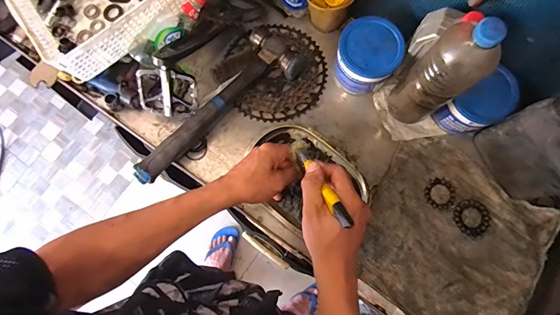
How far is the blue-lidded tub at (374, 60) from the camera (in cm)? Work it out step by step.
Opposite edges: (367, 16), (367, 93)
True size parallel to the image plane ≈ 13.4 cm
Apparent size = 93 − 16 = 77 px
Focal length ≈ 350 px
Distance from the camera = focal length × true size / apparent size = 350 × 13.4 / 77 = 60.9 cm
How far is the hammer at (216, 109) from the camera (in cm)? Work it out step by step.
Opposite edges: (275, 33), (143, 184)
True size parallel to the image plane ≈ 35.4 cm
Apparent size = √((275 − 143)² + (184 − 33)²) = 201 px
Distance from the camera = focal length × true size / apparent size = 350 × 35.4 / 201 = 61.6 cm
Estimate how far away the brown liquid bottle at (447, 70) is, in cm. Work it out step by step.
Opposite edges: (387, 104), (506, 26)
True size parallel to the image plane ≈ 20.5 cm
Apparent size = √((506 − 387)² + (104 − 26)²) = 142 px
Distance from the camera = focal length × true size / apparent size = 350 × 20.5 / 142 = 50.5 cm
